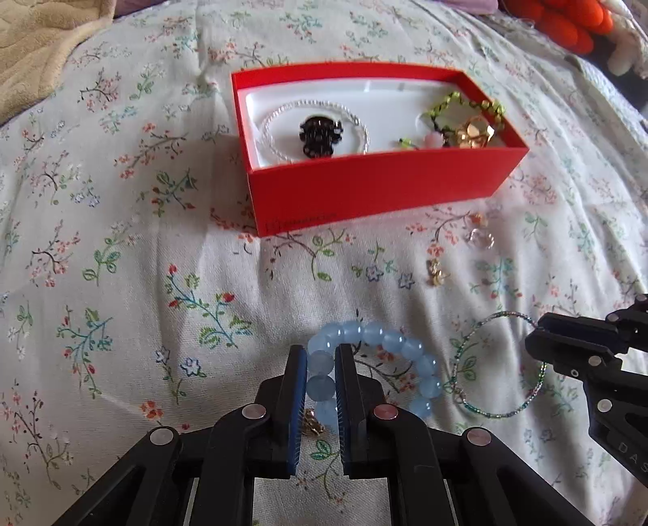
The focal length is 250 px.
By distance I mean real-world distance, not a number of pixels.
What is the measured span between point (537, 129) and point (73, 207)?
1.488ft

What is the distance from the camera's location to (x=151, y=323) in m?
0.13

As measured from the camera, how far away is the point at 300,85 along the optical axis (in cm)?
16.9

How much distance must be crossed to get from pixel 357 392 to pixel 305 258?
0.09m

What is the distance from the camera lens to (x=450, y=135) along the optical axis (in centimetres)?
17.2

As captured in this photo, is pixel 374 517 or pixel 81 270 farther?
pixel 81 270

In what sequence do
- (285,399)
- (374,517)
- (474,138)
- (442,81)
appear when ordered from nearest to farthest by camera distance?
(285,399) → (374,517) → (474,138) → (442,81)

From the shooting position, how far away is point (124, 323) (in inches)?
5.19

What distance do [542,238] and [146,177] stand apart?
11.59 inches

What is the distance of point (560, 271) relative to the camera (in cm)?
17.2

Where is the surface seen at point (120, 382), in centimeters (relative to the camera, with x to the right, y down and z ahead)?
(-10.6, 5.8, 12.0)

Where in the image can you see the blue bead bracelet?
[408,355]

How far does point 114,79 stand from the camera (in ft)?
0.67

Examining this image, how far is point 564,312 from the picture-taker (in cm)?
16.0

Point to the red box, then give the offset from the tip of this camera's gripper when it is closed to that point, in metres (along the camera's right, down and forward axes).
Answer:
(376, 190), offset (0.029, -0.079, 0.026)

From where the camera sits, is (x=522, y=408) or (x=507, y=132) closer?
(x=522, y=408)

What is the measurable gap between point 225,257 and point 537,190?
25.7cm

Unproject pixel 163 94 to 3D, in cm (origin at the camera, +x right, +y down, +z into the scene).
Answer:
(-15.3, -16.9, 21.4)

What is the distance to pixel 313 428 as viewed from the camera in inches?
5.07
